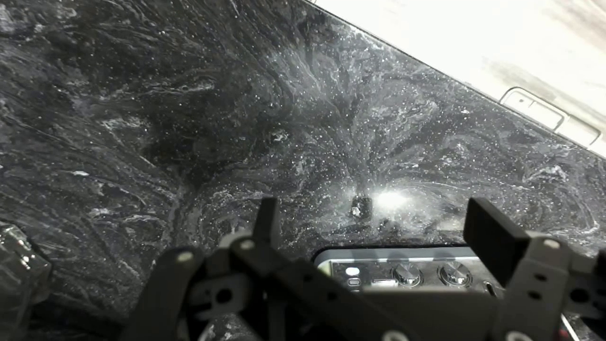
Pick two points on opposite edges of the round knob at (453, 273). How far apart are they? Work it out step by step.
Physical size: about 3.6 cm
Edges: (438, 273), (470, 273)
Size in the image = 470 - 438 = 32 px
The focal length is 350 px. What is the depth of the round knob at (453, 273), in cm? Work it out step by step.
Distance = focal length * physical size / size in the image = 350 * 3.6 / 32 = 39.4 cm
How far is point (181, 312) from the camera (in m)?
0.086
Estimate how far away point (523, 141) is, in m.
0.388
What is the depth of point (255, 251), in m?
0.111
